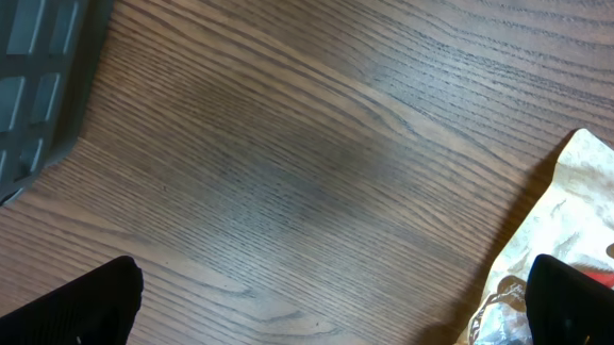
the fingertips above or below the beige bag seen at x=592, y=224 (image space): below
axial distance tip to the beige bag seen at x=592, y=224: 8.3 cm
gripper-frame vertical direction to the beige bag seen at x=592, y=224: down
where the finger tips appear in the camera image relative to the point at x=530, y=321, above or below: above
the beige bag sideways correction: right: 15.0 cm
